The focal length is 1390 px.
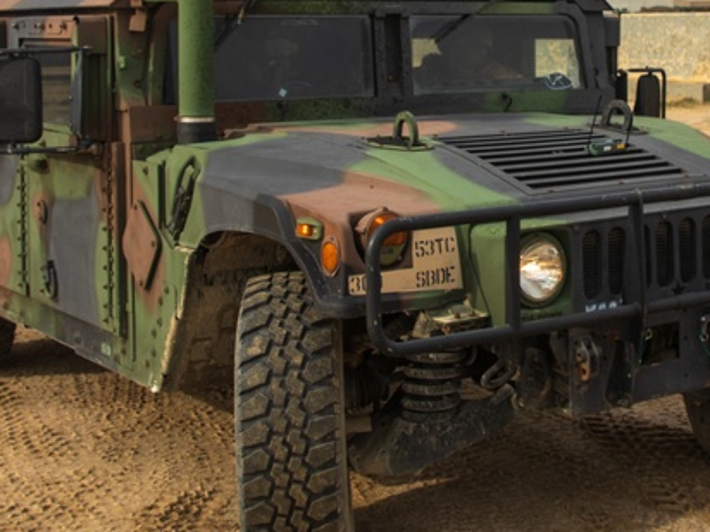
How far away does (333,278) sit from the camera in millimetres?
3867

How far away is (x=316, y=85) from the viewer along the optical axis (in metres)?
5.11

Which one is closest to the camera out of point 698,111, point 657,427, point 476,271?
point 476,271

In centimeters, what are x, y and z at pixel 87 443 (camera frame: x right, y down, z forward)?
(-107, 70, 559)

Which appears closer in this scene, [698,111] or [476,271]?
[476,271]

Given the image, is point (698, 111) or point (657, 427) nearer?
point (657, 427)

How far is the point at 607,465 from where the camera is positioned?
512cm

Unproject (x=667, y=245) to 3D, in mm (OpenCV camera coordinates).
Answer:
(934, -63, 4144)

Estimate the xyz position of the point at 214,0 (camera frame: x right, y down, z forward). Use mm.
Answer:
(-500, -944, 4874)

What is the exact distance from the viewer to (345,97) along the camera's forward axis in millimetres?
5153

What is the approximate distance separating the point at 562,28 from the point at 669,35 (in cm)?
1807

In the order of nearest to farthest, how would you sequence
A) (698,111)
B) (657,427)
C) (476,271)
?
1. (476,271)
2. (657,427)
3. (698,111)

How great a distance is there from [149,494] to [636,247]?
203 cm

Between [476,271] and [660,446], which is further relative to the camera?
[660,446]

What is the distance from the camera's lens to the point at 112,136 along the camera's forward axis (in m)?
4.99

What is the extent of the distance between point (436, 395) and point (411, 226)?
72 cm

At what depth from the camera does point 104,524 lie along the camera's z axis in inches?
186

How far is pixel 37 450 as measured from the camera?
5.52 m

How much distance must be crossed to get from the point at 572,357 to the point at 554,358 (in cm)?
13

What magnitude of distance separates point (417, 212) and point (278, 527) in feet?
3.24

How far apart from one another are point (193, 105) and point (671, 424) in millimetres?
2332

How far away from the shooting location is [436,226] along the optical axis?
359 cm

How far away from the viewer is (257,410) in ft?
13.1
